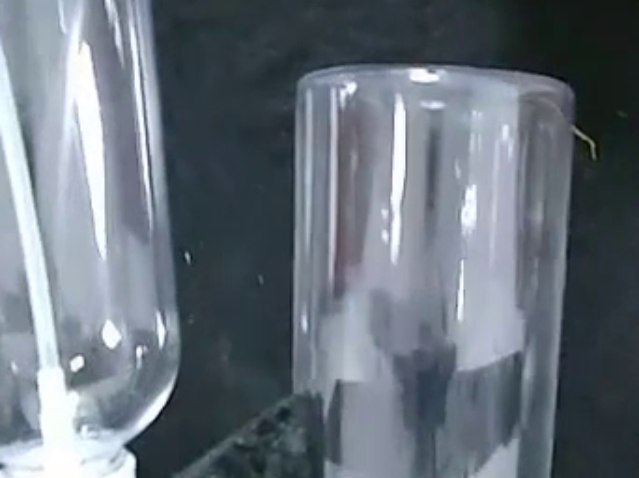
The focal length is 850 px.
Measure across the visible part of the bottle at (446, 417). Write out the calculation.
Real span ~ 3.7 cm
Edges: (312, 415), (551, 419)
Span in pixels = sqrt((551 - 312)**2 + (419 - 415)**2) = 239 px
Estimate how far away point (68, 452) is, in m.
0.142
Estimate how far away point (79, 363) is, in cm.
13.9
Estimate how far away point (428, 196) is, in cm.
11.4
